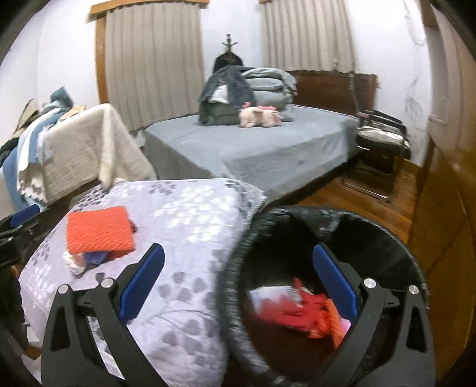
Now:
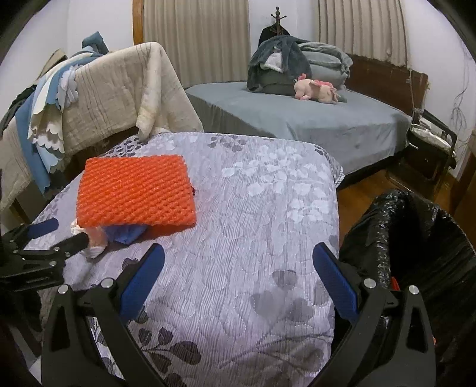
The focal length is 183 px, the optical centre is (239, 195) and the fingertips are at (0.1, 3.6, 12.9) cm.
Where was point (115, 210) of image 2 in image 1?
[88, 243]
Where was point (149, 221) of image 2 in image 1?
[107, 249]
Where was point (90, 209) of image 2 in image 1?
[74, 244]
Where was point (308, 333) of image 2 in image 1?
[188, 309]
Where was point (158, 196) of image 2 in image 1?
[112, 233]
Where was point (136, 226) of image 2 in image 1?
[101, 252]
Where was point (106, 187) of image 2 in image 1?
[82, 230]
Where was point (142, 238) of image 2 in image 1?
[106, 259]
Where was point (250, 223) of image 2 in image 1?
[165, 246]
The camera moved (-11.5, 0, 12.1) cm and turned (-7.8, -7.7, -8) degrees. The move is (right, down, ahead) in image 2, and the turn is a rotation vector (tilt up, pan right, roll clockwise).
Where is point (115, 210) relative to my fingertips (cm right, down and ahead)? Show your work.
Same point in image 1: (88, 243)
Lens distortion: too large to triangulate
Depth by eye ~ 15.7 cm
Right of the camera ~ -12.8 cm
Down from the camera ~ 1.5 cm
From the fingertips = (right, down, depth) - fingertips = (-12.8, 1.5, 15.7) - (0.1, 3.6, 12.9) = (-12.9, -2.1, 2.8) cm
Is that point where the fingertips would close? no
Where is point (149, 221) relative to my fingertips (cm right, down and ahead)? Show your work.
Same point in image 1: (107, 249)
Lens distortion: too large to triangulate
Depth by eye ~ 17.7 cm
Right of the camera ~ -9.5 cm
Down from the camera ~ 2.9 cm
From the fingertips = (right, down, depth) - fingertips = (-9.5, 2.9, 17.7) - (0.1, 3.6, 12.9) = (-9.6, -0.7, 4.8) cm
Is that point where the fingertips would close? no
